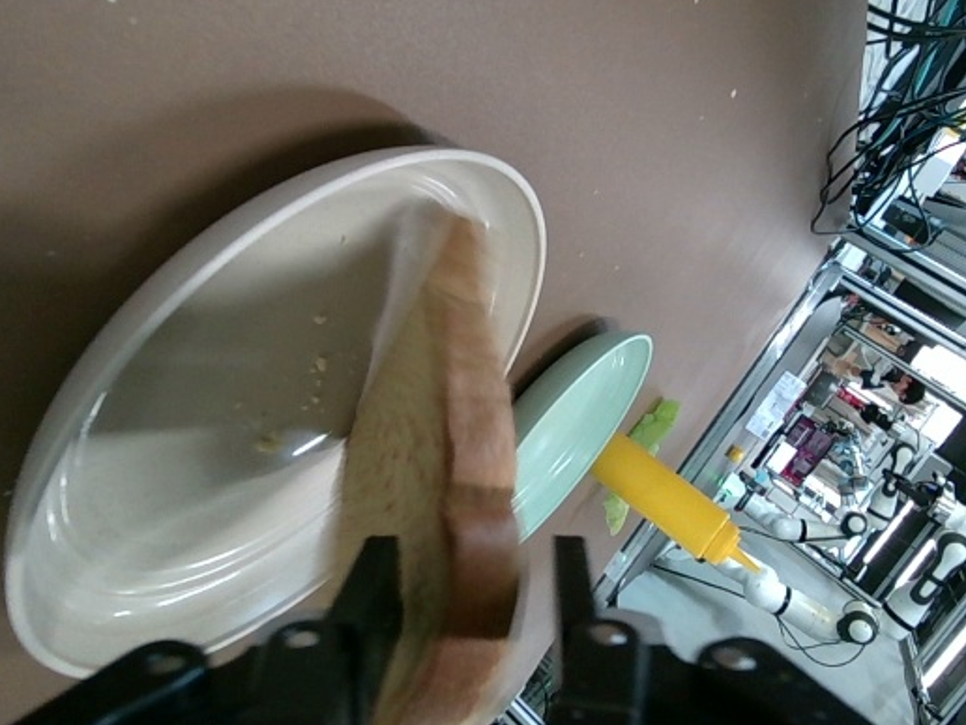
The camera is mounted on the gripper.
Input: In order to align with the plate near (163, 519), should the arm translate left or right? Answer in JSON.
Output: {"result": "left"}
Input: How far must I push the gripper forward so the fingertips line up with the plate near (163, 519)? (Unit: cm) Answer in JSON.
Output: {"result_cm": 5.6}
